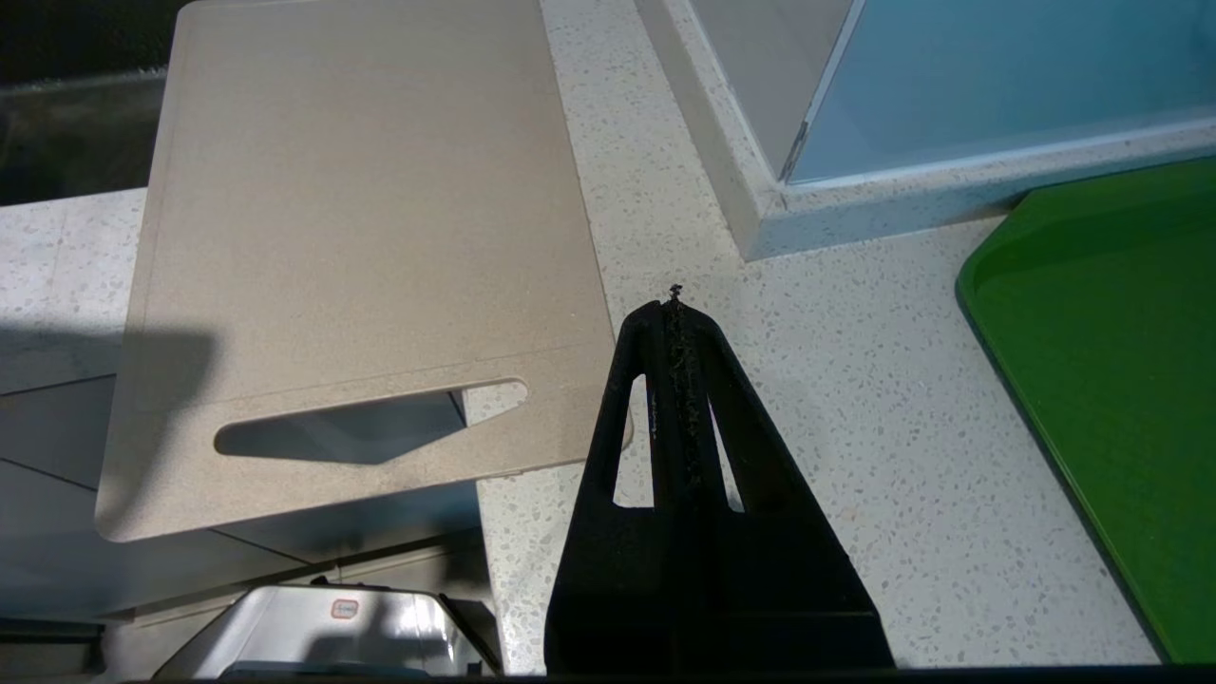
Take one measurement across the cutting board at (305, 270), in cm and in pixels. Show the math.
Actual size ≈ 24.3 cm
Edge pixels: (136, 270), (598, 270)
Size in pixels = 598 − 136 = 462 px
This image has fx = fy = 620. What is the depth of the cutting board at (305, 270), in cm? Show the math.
Depth = focal length × actual size / size in pixels = 620 × 24.3 / 462 = 32.6 cm
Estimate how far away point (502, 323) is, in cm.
31.2
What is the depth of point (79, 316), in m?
0.312
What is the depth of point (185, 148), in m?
0.357
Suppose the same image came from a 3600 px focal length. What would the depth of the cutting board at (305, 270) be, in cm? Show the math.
Depth = focal length × actual size / size in pixels = 3600 × 24.3 / 462 = 189.4 cm
